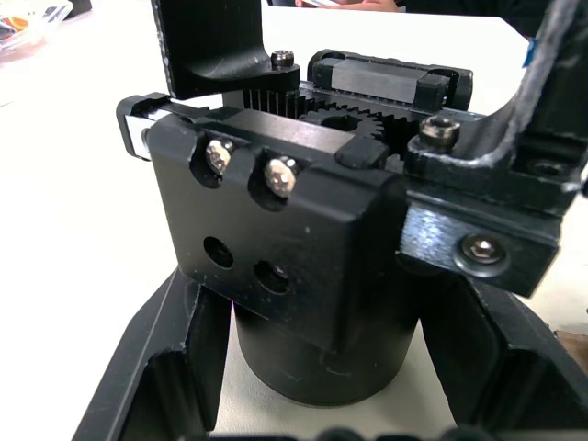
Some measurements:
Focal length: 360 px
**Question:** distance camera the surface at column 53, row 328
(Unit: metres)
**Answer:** Approximately 0.101 m.

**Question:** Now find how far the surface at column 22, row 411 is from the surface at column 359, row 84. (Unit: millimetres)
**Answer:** Approximately 105 mm.

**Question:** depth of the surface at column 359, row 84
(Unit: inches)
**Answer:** Approximately 2.8 in.

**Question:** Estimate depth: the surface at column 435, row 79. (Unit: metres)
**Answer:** Approximately 0.068 m.

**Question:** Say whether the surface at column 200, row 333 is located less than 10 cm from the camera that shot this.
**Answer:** Yep.

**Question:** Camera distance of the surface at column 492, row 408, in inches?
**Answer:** Approximately 2.4 in.

